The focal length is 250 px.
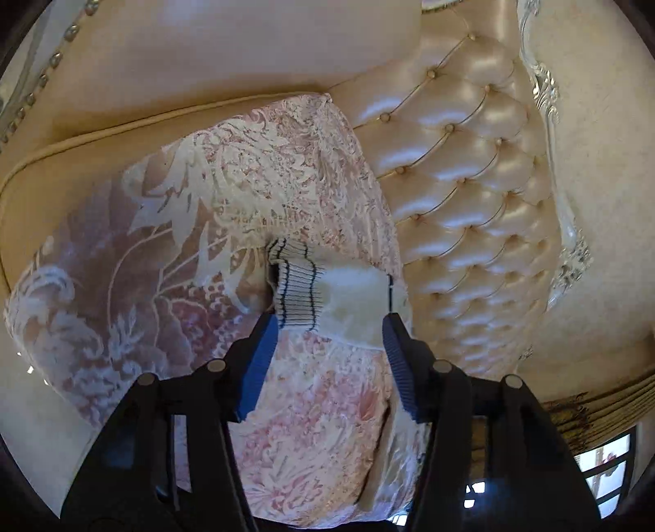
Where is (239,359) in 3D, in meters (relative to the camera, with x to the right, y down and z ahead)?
(-0.033, 0.037, 0.083)

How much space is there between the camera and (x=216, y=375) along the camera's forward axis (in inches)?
2.87

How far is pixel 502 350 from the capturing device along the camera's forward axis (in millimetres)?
867

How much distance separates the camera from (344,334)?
0.724 ft

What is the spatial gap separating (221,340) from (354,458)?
223 millimetres

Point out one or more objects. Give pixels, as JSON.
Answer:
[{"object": "sleeve", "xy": [348, 303]}]

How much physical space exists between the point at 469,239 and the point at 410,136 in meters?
0.314

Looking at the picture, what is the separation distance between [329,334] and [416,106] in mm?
475

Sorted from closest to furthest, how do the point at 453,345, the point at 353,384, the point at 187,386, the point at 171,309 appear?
the point at 187,386
the point at 171,309
the point at 353,384
the point at 453,345

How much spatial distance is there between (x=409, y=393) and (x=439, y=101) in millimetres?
537

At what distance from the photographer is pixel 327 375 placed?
0.193 m

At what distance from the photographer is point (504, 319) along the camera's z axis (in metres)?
0.751

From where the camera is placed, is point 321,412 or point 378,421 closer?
point 321,412

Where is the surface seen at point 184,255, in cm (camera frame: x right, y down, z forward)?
(-6.9, -0.1, 10.6)

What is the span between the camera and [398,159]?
20.18 inches

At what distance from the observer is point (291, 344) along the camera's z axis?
0.534 feet

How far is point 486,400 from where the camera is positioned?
62 millimetres

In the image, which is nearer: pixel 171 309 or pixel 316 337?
pixel 171 309
